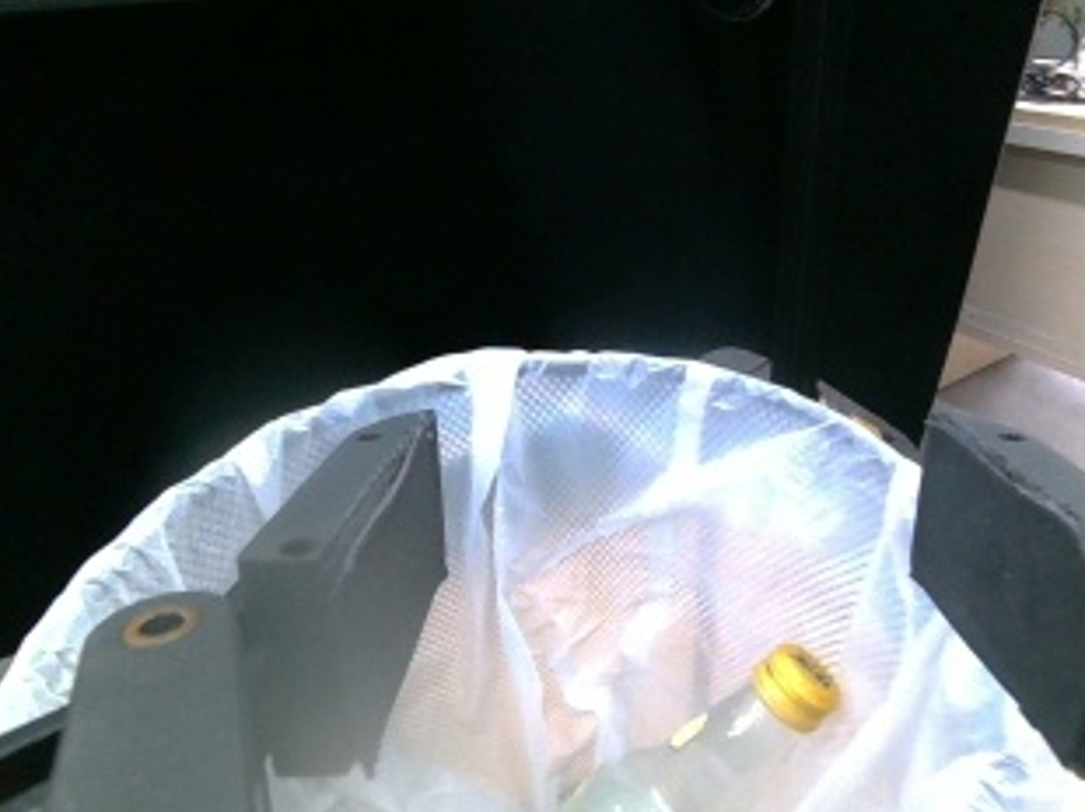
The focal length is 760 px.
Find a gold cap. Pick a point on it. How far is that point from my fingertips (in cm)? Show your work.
Where the fingertips would meet: at (671, 456), depth ≈ 11.2 cm
Gold cap: at (792, 684), depth ≈ 26.5 cm
Ahead = object depth - fingertip depth = 26.5 - 11.2 = 15.3 cm
Right of the fingertips ≈ 5.5 cm
Down from the fingertips ≈ 8.8 cm
Straight-line distance = √(ahead² + right² + down²) = √(15.3² + 5.5² + 8.8²) = 18.5 cm
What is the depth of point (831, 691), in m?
0.257
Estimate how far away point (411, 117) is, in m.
0.960
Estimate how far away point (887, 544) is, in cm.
22.2
